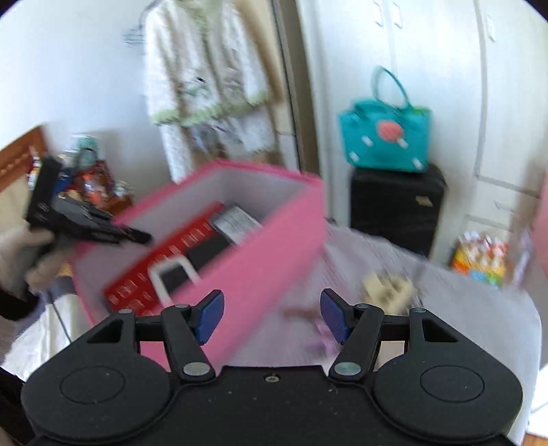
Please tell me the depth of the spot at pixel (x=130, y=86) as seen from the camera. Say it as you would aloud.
forty-five inches
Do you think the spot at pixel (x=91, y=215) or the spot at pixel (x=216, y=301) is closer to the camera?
the spot at pixel (x=216, y=301)
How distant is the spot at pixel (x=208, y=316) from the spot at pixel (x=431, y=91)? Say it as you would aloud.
thirty-nine inches
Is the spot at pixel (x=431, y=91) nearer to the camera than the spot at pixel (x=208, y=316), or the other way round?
the spot at pixel (x=208, y=316)
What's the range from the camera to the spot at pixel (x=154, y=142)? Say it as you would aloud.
fifty-six inches
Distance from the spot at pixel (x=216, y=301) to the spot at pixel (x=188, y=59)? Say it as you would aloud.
forty-two inches
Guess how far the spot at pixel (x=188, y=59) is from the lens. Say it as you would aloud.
thirty-two inches
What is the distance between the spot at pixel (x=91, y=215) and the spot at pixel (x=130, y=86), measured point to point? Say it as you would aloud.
fifty-five inches
